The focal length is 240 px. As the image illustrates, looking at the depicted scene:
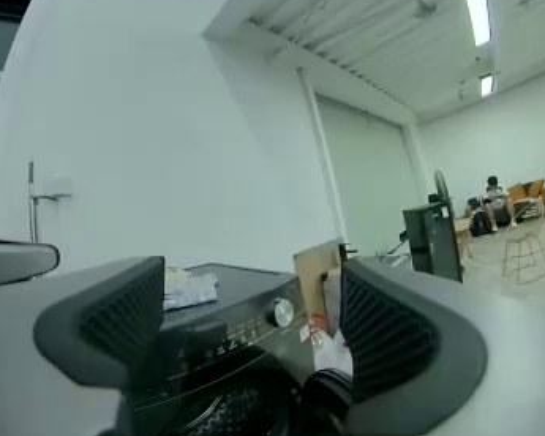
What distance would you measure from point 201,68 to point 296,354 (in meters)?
1.644

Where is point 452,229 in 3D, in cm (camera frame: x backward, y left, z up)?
(-235.2, -192.5, -22.9)

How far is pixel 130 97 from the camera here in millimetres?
1045

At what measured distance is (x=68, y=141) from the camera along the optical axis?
849 mm

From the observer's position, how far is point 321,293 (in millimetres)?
1874

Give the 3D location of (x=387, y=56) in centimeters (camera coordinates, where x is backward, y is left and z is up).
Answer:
(-241.5, -153.3, 193.1)

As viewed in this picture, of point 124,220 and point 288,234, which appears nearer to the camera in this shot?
point 124,220

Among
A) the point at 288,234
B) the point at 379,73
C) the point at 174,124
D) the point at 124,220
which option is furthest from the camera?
the point at 379,73

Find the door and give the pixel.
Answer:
[330, 395]

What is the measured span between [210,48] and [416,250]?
2935 mm

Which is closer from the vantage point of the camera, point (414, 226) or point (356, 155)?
point (414, 226)

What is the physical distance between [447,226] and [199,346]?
9.079 feet

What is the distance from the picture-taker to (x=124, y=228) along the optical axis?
1.036 m

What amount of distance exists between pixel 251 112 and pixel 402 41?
2.159 meters

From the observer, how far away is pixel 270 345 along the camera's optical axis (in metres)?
0.571

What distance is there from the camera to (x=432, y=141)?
4.861 metres

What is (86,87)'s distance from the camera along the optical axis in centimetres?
87.9

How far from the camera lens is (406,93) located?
363.8cm
